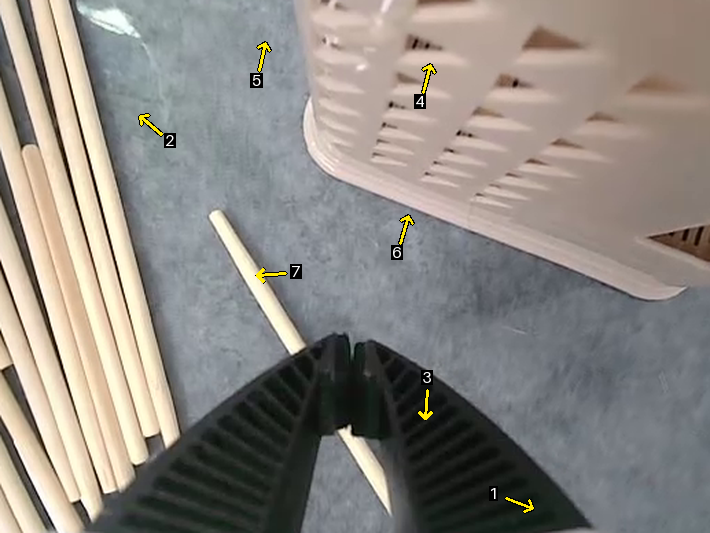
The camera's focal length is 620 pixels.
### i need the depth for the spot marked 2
About 21 cm

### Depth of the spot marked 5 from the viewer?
About 21 cm

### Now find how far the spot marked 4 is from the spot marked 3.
About 6 cm

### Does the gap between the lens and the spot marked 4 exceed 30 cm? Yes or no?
No

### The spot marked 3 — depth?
About 11 cm

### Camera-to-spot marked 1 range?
About 8 cm

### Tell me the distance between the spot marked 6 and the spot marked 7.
About 5 cm

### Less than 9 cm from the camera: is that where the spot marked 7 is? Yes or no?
No

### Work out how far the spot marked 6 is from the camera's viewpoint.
About 21 cm

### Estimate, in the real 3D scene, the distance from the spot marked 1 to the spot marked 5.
About 18 cm

